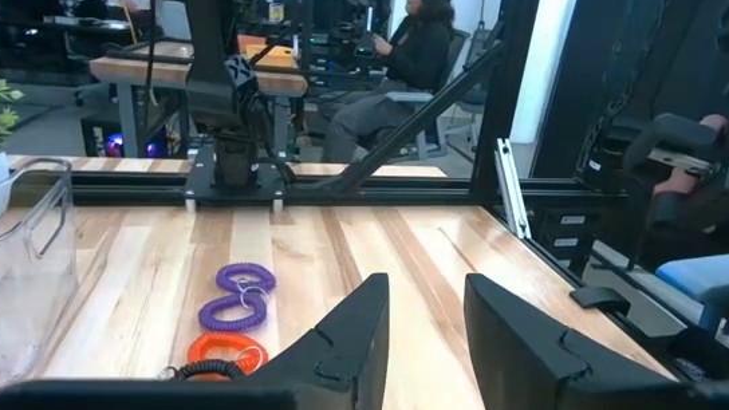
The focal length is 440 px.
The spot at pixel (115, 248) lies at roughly 46.1cm from the camera.
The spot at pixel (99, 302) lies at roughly 37.8cm from the camera.
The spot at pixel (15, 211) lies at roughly 51.3cm from the camera.
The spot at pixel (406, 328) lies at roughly 37.9cm from the camera.
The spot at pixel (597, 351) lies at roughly 6.4cm from the camera.
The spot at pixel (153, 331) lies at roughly 34.9cm from the camera.
